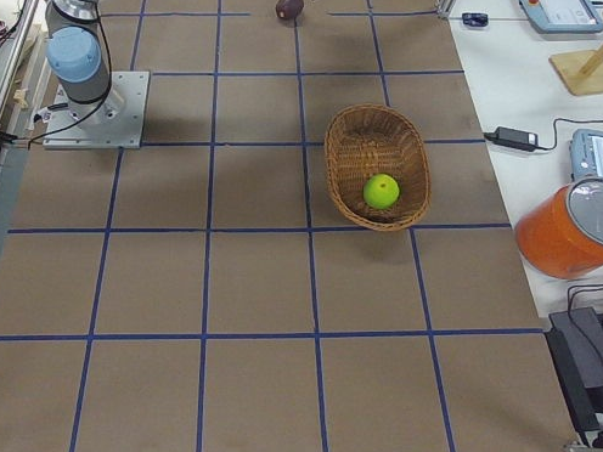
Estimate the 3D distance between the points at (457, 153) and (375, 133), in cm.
21.6
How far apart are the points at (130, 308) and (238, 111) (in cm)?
57.5
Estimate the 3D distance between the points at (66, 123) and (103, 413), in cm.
70.7
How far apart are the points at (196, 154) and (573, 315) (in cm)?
92.5
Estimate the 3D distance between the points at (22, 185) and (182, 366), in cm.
60.7
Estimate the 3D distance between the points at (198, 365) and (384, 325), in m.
0.40
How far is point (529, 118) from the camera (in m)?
1.31
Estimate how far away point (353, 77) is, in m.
1.29
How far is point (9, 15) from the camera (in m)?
2.36
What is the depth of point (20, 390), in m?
0.90
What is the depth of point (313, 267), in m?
1.02
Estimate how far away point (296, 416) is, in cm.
87.1
